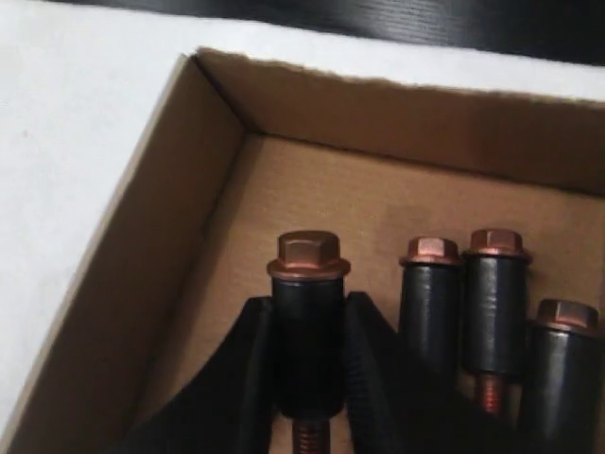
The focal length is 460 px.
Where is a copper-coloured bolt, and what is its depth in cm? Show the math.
Location: (309, 253)
Edges: (309, 231), (309, 280)
Span in the image = 280 - 231 = 49 px
Physical span ≈ 1.2 cm
Distance from the camera = focal length · physical span / span in the image = 460 · 1.2 / 49 = 11.3 cm
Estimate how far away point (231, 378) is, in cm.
8.6
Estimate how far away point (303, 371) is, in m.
0.109
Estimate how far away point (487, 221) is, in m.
0.169
